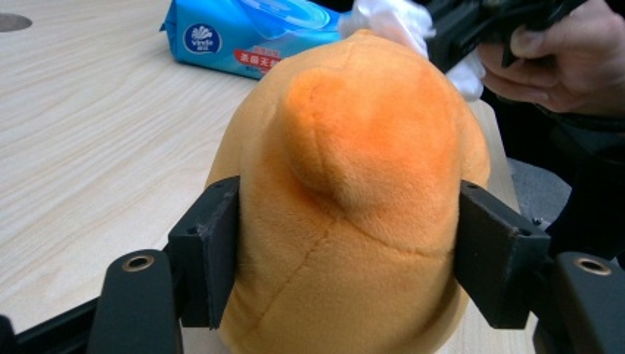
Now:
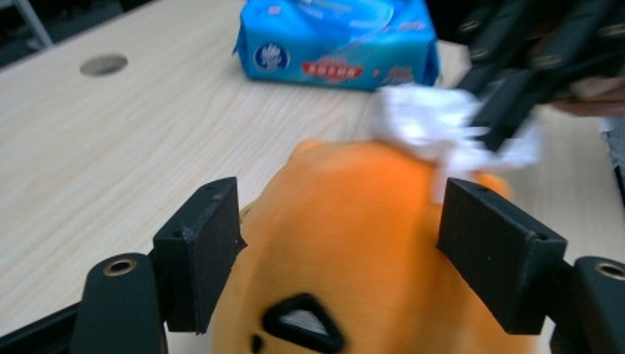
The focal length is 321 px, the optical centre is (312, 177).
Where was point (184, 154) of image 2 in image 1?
[85, 119]
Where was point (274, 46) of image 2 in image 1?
[206, 28]
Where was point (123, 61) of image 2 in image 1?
[26, 22]
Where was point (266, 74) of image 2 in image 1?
[195, 56]
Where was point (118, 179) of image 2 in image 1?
out of view
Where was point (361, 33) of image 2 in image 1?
[297, 27]
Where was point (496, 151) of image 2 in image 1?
moved
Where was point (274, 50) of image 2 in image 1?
[206, 33]
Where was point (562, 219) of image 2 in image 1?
hidden
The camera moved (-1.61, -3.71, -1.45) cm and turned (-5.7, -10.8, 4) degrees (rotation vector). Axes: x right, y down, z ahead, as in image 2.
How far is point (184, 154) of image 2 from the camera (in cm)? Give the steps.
In image 1: (85, 119)
Lens distortion: small
With the camera's turn undone = (85, 119) rotated by (5.7, 10.8, -4) degrees = (159, 106)
Disparity in y = 106 - 154 = -48 px
Pixels from centre = 106 - 177 = -71 px
Depth = (focal length * move down - pixels from centre * move ahead) / disparity = (321 * (-3.71) - (-71) * (-1.45)) / (-48) = (-1190.91 - 102.95) / (-48) = -1293.86 / (-48) = 27.0 cm
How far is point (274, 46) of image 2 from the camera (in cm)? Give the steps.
In image 1: (206, 28)
Lens distortion: small
With the camera's turn undone = (206, 28) rotated by (5.7, 10.8, -4) degrees = (255, 1)
Disparity in y = 1 - 46 = -45 px
Pixels from centre = 1 - 177 = -176 px
Depth = (focal length * move down - pixels from centre * move ahead) / disparity = (321 * (-3.71) - (-176) * (-1.45)) / (-45) = (-1190.91 - 255.2) / (-45) = -1446.11 / (-45) = 32.1 cm
